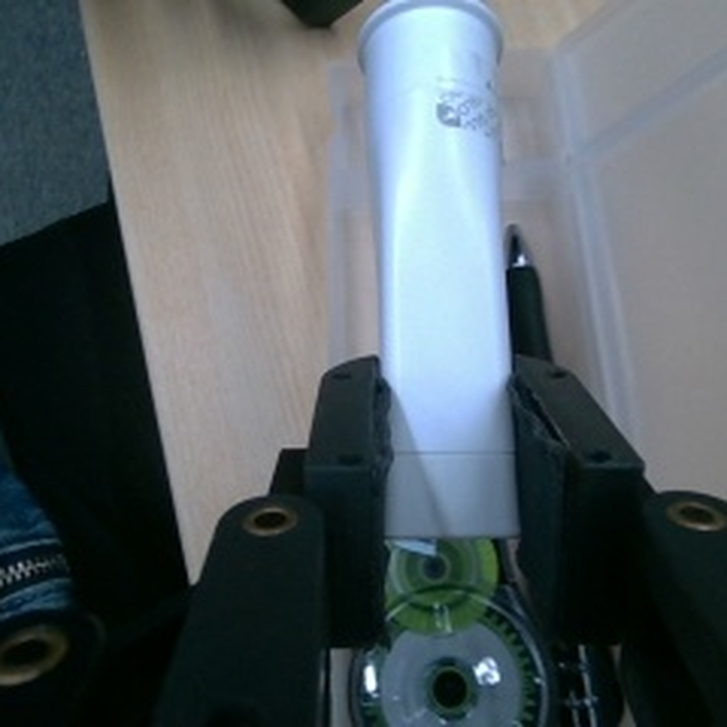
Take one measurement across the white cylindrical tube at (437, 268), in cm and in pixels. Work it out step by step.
True span: about 2.0 cm
Endpoints: (378, 270), (503, 266)
Span in pixels = sqrt((503 - 378)^2 + (270 - 266)^2) = 125 px
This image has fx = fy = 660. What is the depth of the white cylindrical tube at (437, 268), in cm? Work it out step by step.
Distance = focal length * true span / span in pixels = 660 * 2.0 / 125 = 10.6 cm
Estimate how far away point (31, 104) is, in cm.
102.9
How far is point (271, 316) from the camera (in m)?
0.201
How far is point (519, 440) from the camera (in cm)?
9.3
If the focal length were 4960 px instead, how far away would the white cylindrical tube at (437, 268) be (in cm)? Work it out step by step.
Distance = focal length * true span / span in pixels = 4960 * 2.0 / 125 = 79.4 cm
